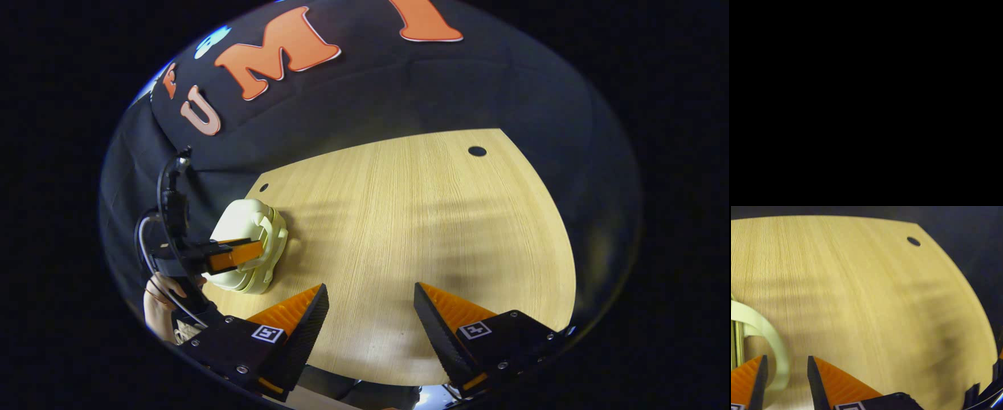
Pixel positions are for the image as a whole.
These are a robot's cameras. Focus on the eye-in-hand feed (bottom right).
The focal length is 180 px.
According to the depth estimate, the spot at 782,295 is 11.2 inches from the camera.
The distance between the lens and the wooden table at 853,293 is 12.7 inches.
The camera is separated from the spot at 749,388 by 3.1 inches.
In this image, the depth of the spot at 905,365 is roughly 11.0 inches.
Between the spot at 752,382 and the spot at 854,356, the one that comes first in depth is the spot at 752,382.
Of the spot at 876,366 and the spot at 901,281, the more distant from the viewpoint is the spot at 901,281.
